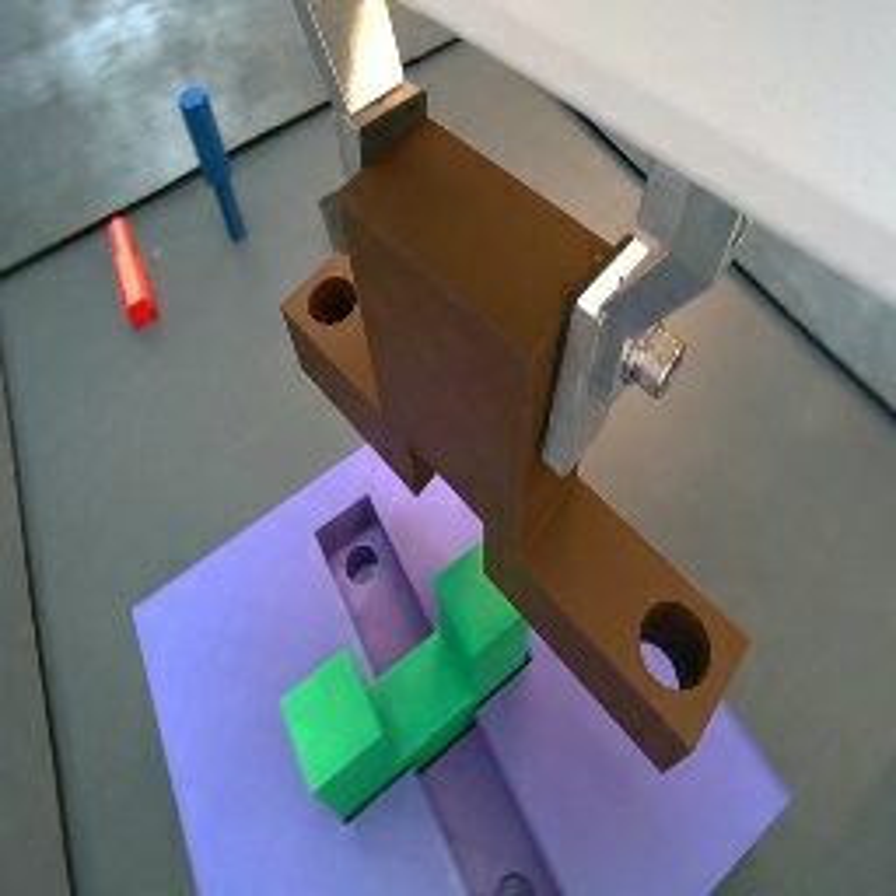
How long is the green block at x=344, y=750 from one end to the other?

5.6 cm.

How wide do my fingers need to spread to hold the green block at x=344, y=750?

3.0 cm.

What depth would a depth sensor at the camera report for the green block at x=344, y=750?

20.2 cm.

